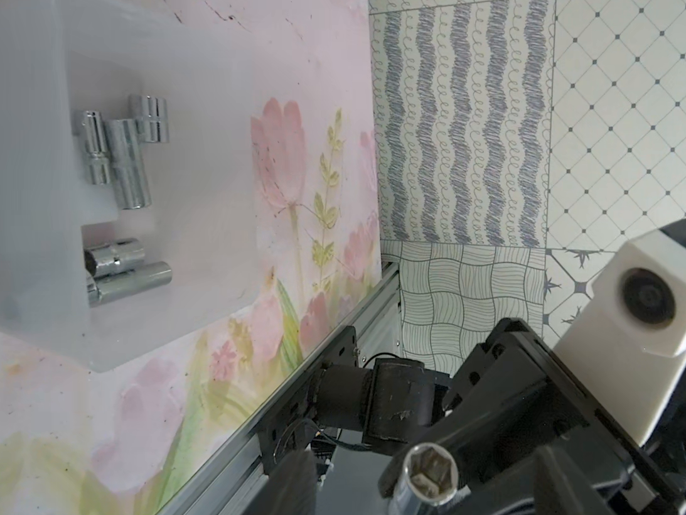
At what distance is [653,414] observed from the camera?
15.3cm

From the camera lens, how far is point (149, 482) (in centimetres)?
32.2

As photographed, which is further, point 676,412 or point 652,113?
point 652,113

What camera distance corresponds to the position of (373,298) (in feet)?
2.171

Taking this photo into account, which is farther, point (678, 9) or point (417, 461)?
point (678, 9)

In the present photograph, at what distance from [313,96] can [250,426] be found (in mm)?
319

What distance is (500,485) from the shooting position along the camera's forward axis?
0.135m

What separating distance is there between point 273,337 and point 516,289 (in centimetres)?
43.8

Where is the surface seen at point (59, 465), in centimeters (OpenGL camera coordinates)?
(-14.8, -10.4, -26.9)

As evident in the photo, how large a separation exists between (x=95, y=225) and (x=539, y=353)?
251 mm

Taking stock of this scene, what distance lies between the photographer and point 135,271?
0.922ft

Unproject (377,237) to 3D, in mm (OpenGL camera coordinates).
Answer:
(60, 32, -674)

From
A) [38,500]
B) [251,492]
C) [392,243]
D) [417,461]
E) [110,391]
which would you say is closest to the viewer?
[417,461]

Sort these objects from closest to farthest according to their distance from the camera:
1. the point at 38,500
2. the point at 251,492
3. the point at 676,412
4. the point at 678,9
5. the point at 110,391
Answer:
the point at 676,412 → the point at 38,500 → the point at 110,391 → the point at 251,492 → the point at 678,9

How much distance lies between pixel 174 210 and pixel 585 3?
578mm

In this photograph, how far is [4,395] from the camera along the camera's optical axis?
24.2 centimetres

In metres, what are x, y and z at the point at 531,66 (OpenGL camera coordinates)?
(0.281, 0.268, -0.578)

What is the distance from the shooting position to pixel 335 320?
56.1 centimetres

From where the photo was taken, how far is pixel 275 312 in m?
0.438

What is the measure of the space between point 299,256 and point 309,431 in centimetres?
18.1

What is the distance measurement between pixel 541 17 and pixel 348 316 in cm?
48.7

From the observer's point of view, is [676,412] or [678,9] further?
[678,9]

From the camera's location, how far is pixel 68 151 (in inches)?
7.17
